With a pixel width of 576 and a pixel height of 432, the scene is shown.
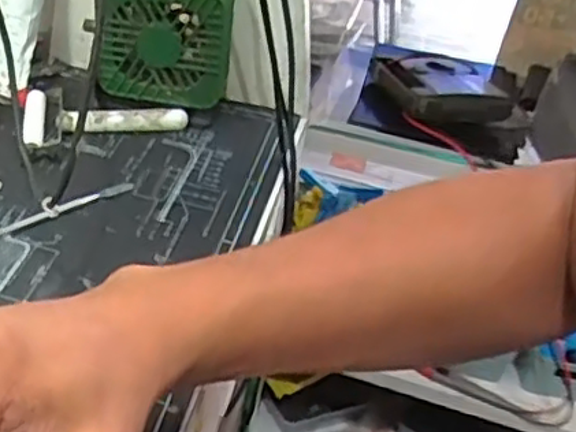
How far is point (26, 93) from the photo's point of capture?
57.7cm

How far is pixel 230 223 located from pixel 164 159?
3.05 inches

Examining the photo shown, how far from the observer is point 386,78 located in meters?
0.995

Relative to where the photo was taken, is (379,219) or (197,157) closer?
(379,219)

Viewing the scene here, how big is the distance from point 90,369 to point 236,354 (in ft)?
0.267

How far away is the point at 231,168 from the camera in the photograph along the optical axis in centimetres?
55.4

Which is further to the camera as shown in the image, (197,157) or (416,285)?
(197,157)

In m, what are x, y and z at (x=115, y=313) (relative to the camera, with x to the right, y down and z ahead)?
(-0.066, 0.038, 0.295)

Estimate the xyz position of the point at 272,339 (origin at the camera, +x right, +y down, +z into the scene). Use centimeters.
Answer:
(-0.7, 5.2, 33.4)

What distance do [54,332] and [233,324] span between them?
3.12 inches

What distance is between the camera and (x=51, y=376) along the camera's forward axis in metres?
0.248

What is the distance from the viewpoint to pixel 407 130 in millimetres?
928

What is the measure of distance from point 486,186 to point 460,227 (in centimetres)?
2.8

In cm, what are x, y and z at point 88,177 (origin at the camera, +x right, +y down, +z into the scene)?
(-13.9, -2.7, 52.8)

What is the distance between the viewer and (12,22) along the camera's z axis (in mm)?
552

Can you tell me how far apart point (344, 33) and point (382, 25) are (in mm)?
1460

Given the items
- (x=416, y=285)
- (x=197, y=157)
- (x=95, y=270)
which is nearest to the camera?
(x=416, y=285)

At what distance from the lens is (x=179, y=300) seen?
311mm

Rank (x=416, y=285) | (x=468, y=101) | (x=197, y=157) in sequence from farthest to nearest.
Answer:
(x=468, y=101) > (x=197, y=157) > (x=416, y=285)

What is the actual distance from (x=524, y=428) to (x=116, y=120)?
72.1 centimetres

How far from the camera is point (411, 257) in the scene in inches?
14.34

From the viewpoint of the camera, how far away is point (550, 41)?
3.796 feet
